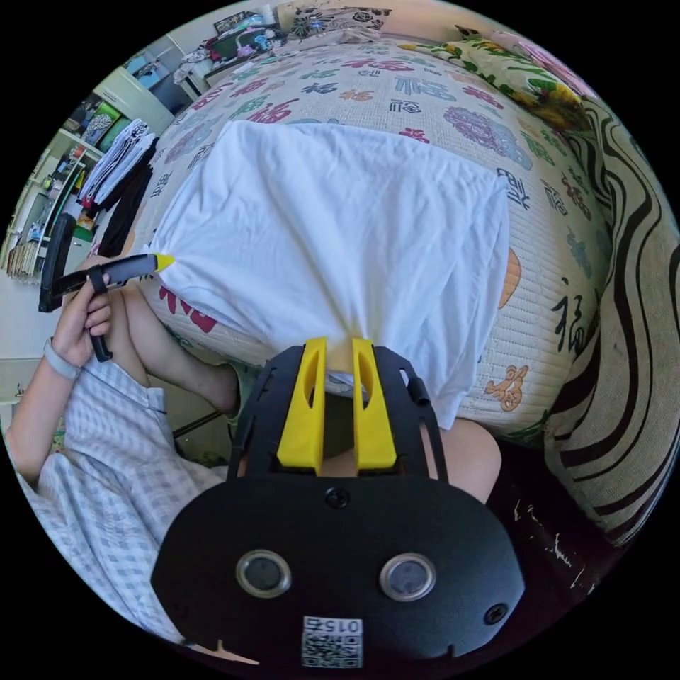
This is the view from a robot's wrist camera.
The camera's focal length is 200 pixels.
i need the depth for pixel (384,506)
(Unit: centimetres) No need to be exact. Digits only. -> 4
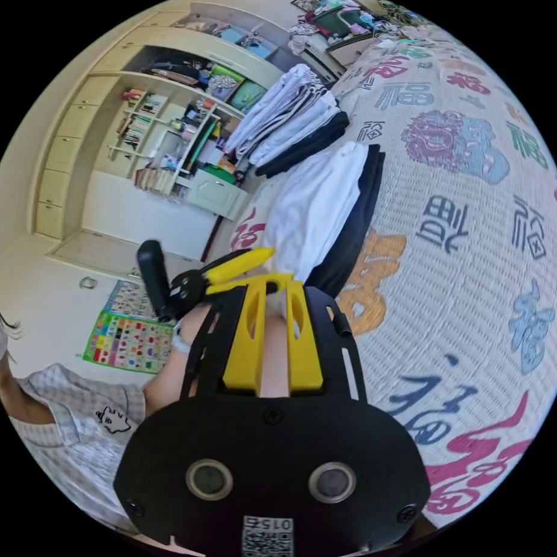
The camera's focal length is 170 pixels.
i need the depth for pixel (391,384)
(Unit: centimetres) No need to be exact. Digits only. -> 9
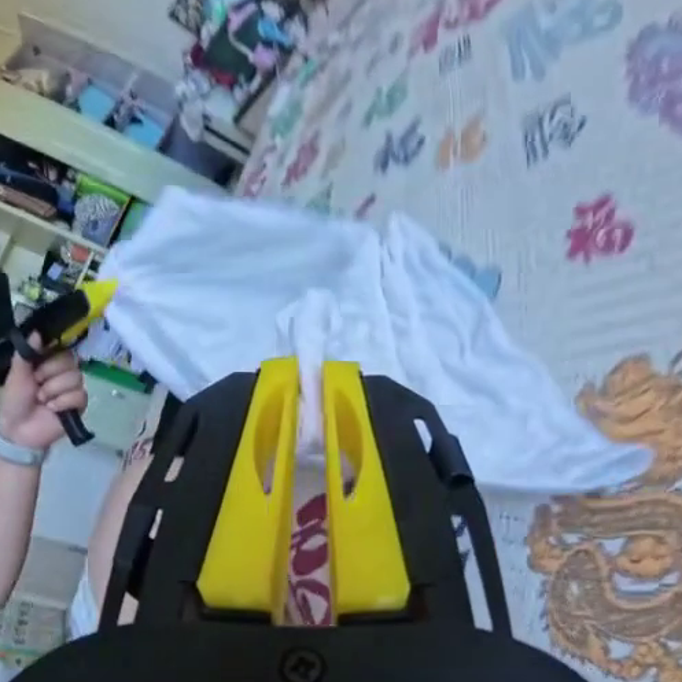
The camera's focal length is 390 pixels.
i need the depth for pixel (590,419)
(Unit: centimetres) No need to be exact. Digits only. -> 19
